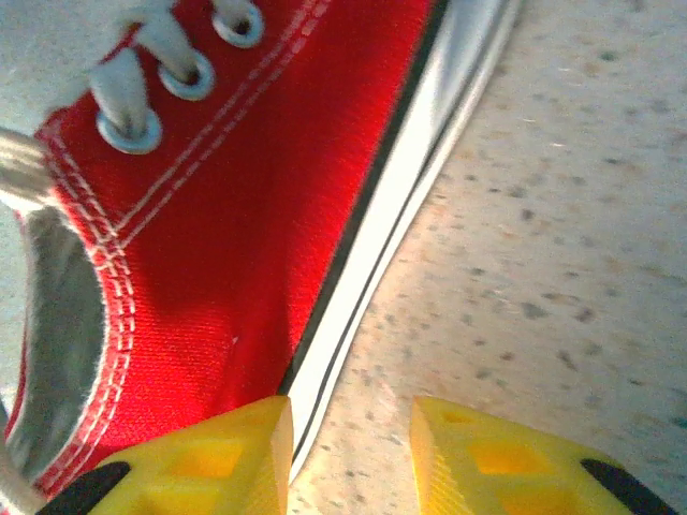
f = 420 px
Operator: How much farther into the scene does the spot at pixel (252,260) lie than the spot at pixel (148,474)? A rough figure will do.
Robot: 5 cm.
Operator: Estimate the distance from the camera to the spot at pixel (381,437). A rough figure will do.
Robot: 11 cm.
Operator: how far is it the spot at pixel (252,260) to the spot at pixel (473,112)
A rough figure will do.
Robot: 7 cm.
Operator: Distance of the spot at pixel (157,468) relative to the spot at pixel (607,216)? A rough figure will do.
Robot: 9 cm.
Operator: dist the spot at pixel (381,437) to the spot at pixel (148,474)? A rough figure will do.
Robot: 7 cm.
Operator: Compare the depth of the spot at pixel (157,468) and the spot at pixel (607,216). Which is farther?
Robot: The spot at pixel (607,216).
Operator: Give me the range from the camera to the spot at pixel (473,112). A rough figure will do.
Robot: 10 cm.
